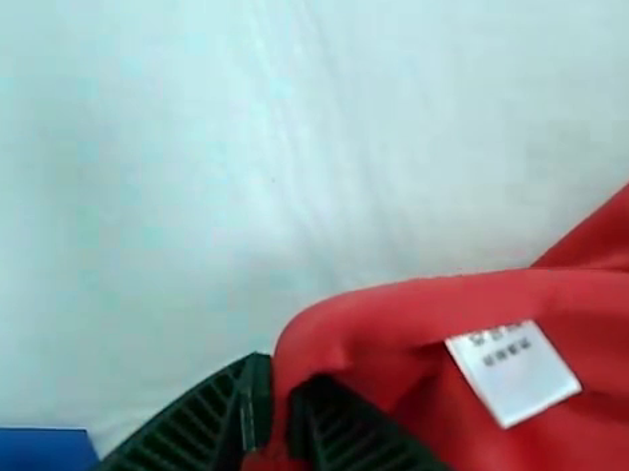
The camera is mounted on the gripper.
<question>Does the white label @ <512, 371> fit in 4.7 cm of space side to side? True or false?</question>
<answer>True</answer>
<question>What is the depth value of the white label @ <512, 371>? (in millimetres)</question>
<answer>135 mm</answer>
